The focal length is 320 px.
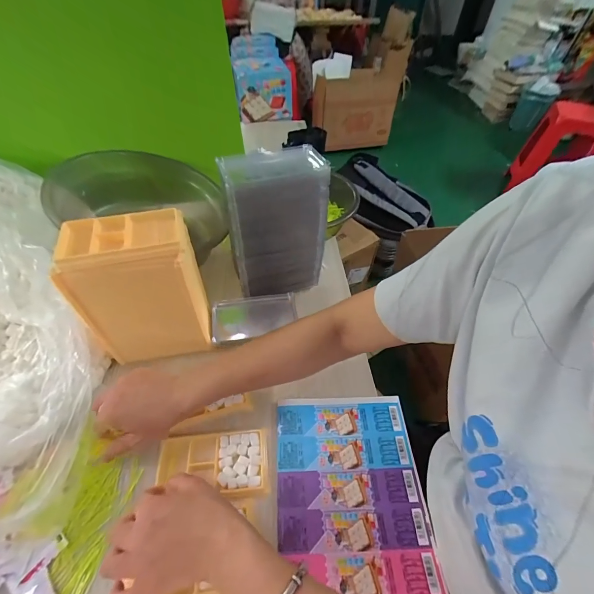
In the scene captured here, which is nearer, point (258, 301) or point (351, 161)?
point (258, 301)

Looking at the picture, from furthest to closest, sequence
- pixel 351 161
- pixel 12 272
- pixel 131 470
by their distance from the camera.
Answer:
pixel 351 161 > pixel 12 272 > pixel 131 470

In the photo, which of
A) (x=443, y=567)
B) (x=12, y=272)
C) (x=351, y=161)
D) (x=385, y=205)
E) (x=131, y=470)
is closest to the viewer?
(x=443, y=567)

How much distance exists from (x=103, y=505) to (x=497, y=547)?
0.40 m

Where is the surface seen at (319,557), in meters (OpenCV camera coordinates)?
(0.025, 0.279, 0.337)

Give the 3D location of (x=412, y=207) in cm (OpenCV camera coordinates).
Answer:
(49.5, -38.5, 135.7)

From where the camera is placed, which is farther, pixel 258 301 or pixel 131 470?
pixel 258 301

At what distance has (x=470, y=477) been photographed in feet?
0.84

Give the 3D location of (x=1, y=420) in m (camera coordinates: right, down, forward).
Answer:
(-0.351, 0.147, 0.374)

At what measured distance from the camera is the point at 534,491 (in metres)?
0.23

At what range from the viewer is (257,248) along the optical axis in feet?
1.56

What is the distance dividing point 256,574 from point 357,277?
3.636 feet

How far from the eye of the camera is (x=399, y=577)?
33.0 cm

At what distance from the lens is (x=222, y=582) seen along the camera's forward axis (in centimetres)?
26.1

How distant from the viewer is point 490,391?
24.7cm

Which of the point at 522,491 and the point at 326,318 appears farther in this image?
the point at 326,318

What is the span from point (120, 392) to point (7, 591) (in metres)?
0.21

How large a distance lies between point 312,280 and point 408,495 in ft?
1.13

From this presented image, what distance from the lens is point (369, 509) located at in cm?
36.9

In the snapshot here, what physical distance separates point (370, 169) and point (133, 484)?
1.48 m

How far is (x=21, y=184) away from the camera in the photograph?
1.819 ft

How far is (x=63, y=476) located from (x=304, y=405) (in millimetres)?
288

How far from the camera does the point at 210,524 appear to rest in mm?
283
